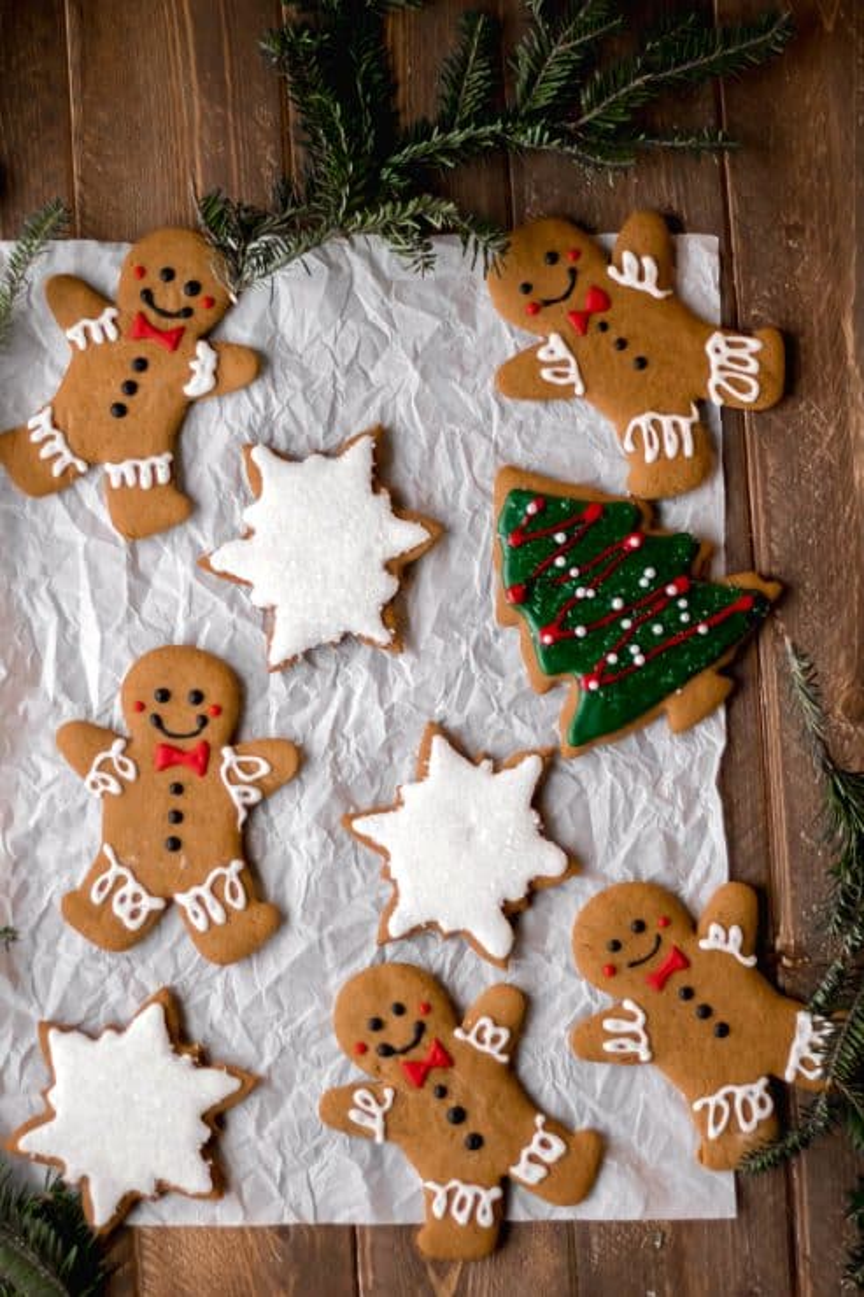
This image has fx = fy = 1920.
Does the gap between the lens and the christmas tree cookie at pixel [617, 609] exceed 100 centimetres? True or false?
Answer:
False.
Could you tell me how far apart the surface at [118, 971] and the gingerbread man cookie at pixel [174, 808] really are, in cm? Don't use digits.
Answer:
Six centimetres.
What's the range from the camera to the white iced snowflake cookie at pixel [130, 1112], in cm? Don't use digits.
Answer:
Seventy centimetres.
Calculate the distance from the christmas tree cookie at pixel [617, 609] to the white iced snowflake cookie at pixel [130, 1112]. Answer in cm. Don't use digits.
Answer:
Twenty-five centimetres.
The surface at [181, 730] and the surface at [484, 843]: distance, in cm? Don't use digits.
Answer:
Twelve centimetres.
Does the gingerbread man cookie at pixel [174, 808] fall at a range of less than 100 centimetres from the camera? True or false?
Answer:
True.
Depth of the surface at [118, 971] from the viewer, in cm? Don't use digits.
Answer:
Seventy-one centimetres.
